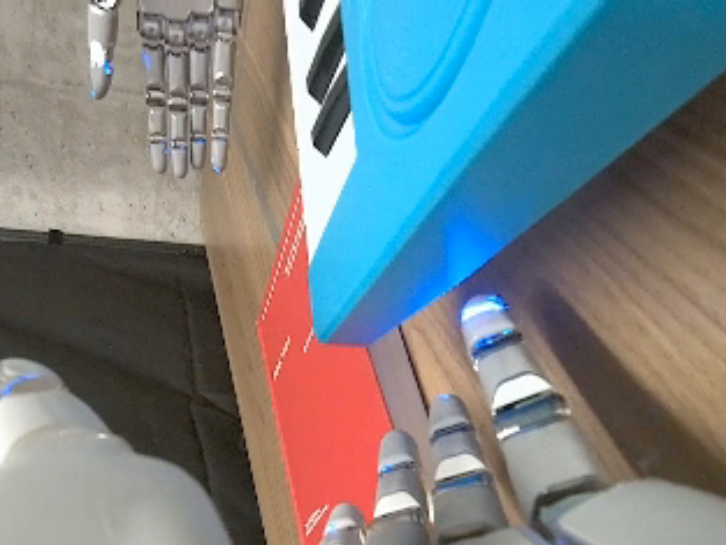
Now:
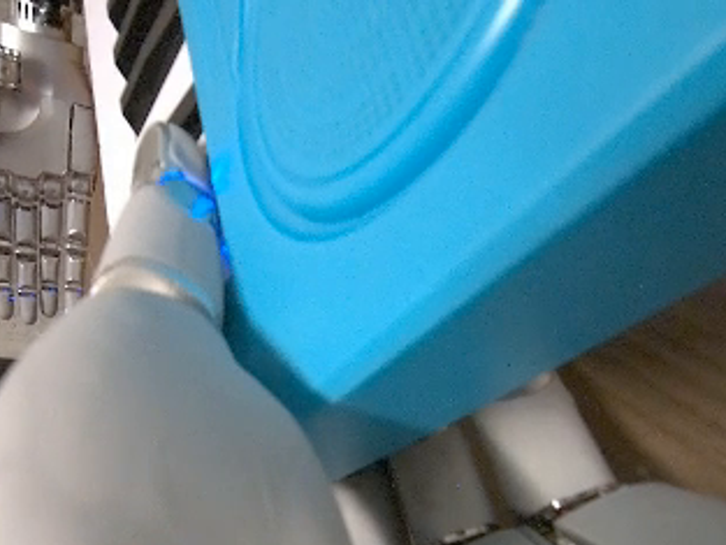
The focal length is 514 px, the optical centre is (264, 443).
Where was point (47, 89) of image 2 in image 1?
out of view
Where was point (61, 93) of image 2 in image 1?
out of view
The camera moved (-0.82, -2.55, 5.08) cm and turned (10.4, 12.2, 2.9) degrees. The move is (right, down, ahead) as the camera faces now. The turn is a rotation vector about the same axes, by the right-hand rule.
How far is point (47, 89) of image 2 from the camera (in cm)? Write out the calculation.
Match in image 1: out of view, so can't triangulate
Estimated depth: about 39.0 cm
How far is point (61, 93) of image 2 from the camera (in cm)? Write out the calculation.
Match in image 1: out of view, so can't triangulate
Estimated depth: about 39.6 cm
